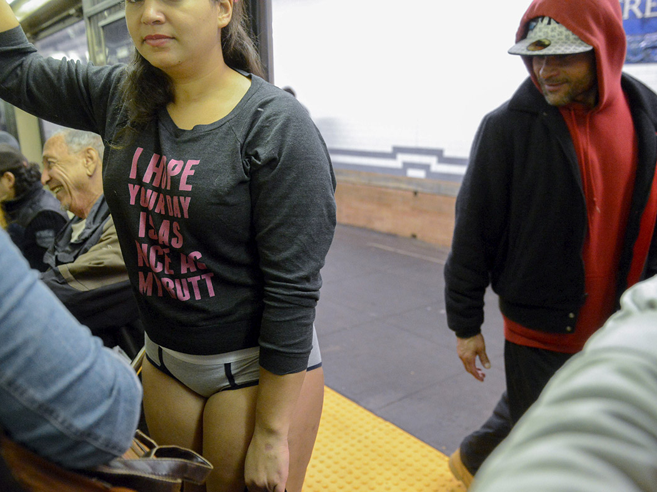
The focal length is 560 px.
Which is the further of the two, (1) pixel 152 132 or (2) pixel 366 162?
(2) pixel 366 162

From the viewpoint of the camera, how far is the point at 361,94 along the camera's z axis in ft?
20.5

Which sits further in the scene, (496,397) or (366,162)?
(366,162)

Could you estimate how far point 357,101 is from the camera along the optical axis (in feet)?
20.7

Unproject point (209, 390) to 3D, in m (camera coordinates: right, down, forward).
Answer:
(-0.24, 0.29, 1.13)

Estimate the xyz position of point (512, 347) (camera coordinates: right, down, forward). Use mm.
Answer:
(560, 310, 1736)

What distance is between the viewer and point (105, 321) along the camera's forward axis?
1.69m

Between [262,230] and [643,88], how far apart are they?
4.21ft

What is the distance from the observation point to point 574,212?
1.53 m

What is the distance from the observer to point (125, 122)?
3.69 ft

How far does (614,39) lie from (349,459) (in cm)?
172

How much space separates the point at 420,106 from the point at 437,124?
0.93 ft

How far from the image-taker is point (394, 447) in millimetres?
2341

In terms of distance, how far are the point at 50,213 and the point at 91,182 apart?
564 mm

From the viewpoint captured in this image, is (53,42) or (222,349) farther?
(53,42)

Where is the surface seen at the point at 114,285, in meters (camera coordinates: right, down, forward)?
(-0.65, 0.12, 1.70)

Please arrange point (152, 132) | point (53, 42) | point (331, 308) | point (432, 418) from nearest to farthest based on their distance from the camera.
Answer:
point (152, 132) → point (432, 418) → point (331, 308) → point (53, 42)

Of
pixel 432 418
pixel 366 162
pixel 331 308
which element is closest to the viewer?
pixel 432 418

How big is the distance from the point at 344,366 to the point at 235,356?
210 cm

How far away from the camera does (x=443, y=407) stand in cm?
271

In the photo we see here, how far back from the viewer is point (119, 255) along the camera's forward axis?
1725 mm

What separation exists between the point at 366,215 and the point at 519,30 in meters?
4.68

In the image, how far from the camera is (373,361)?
320 centimetres
